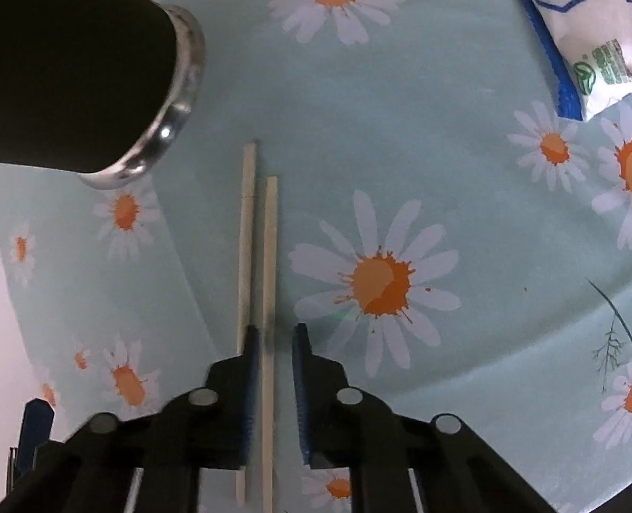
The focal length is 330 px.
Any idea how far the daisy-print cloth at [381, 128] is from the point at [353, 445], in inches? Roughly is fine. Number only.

4

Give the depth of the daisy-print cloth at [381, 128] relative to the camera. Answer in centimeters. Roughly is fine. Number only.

11

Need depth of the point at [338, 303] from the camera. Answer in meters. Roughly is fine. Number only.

0.12

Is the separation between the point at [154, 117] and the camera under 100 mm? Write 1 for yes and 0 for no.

0

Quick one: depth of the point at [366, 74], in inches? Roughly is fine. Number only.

4

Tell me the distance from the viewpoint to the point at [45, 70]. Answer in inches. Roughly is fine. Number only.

3

